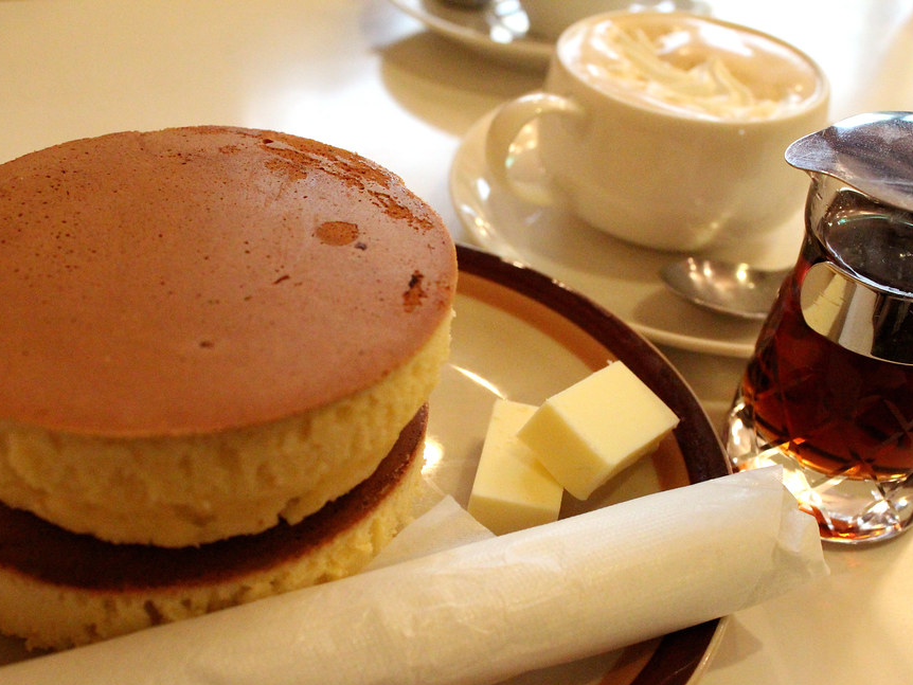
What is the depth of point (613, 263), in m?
0.381
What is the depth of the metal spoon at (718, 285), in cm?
36.1
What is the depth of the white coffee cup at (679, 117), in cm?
36.7
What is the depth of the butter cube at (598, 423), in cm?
29.2
